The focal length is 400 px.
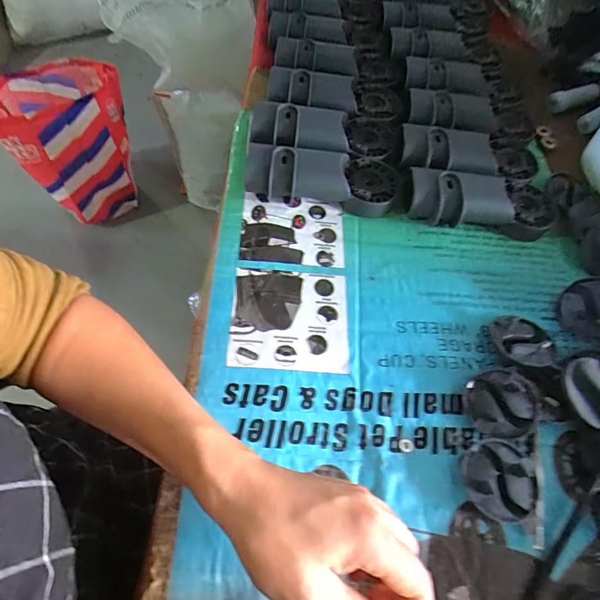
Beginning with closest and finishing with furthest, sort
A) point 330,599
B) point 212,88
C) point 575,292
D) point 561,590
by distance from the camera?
point 330,599
point 561,590
point 575,292
point 212,88

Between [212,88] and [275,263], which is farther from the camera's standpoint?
[212,88]

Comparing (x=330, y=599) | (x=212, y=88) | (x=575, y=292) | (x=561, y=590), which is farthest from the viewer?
(x=212, y=88)

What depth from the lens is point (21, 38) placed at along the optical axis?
1.593m

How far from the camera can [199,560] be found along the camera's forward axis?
271 mm

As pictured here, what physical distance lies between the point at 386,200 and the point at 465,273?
0.362 ft

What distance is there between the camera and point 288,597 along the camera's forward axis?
0.657 feet

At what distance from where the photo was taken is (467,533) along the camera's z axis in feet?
0.965

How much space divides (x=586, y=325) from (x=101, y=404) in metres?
0.410

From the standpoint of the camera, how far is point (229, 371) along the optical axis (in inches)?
13.17

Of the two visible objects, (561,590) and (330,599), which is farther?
(561,590)

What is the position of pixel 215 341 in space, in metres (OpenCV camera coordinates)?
(-0.072, 0.036, 0.345)

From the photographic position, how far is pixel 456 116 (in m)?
0.479

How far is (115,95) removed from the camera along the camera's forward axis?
1.088m

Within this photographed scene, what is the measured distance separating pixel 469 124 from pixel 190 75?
2.646ft

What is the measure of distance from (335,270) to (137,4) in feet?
3.150

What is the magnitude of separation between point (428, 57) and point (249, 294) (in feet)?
1.369

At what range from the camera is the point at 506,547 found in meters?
0.292

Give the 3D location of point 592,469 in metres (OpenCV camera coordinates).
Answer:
(0.234, 0.136, 0.323)

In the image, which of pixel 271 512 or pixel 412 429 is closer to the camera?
pixel 271 512

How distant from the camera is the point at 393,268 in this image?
0.404 m

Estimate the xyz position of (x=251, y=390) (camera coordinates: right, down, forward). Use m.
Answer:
(-0.039, 0.074, 0.327)

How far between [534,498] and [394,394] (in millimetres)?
123
